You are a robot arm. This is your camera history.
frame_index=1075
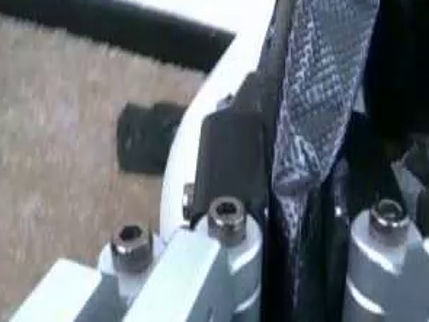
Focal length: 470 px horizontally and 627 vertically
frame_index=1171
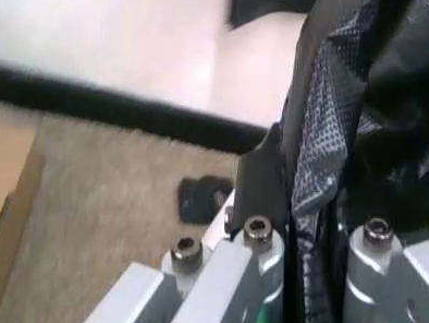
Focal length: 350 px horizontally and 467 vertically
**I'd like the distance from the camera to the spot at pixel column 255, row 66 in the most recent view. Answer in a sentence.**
Its depth is about 494 millimeters.

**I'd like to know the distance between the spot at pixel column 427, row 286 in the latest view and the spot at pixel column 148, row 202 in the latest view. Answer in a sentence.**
That's roughly 461 millimeters.

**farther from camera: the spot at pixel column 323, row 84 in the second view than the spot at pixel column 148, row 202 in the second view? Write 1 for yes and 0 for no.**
0

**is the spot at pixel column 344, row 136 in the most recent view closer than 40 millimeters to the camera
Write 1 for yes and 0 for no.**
0

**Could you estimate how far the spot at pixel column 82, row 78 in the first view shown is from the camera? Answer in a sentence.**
The spot at pixel column 82, row 78 in the first view shown sits about 478 millimeters away.

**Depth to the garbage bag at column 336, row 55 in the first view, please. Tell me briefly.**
Around 97 millimeters.

